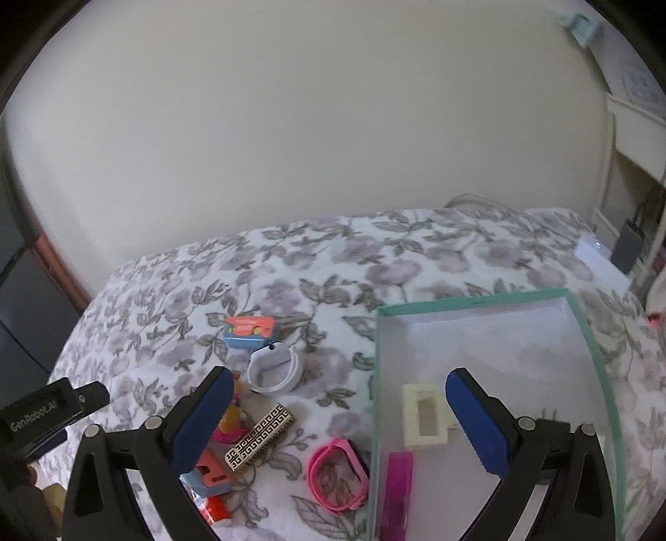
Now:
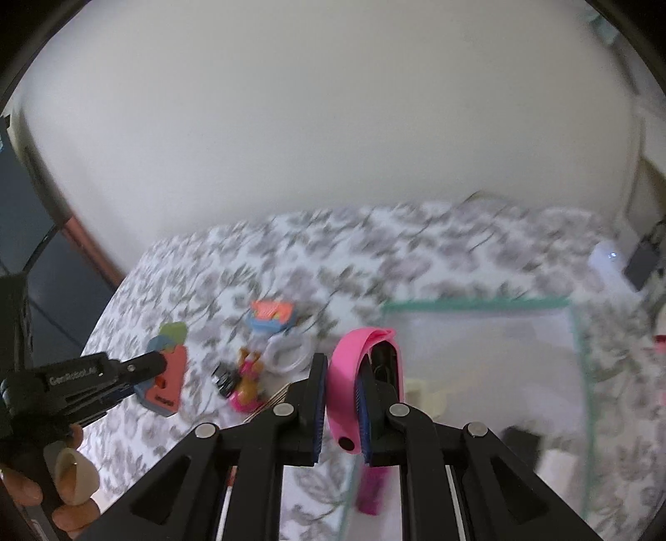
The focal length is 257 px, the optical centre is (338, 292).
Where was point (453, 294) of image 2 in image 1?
[448, 294]
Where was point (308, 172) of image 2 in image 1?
[283, 184]
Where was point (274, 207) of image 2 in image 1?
[246, 222]
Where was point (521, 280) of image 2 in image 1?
[514, 276]
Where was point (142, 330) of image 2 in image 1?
[109, 354]
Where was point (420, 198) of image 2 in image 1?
[399, 206]
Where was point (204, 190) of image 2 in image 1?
[174, 206]
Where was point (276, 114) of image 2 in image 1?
[253, 122]
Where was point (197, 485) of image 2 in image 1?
on the gripper
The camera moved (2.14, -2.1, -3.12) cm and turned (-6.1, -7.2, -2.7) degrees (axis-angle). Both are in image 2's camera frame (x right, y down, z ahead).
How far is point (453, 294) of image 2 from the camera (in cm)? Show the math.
Same point in image 1: (448, 294)
Lens distortion: too large to triangulate
Estimated depth ≈ 29.1 cm
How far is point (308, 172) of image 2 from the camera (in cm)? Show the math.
Same point in image 1: (283, 184)
Lens distortion: too large to triangulate
Estimated depth ≈ 46.5 cm
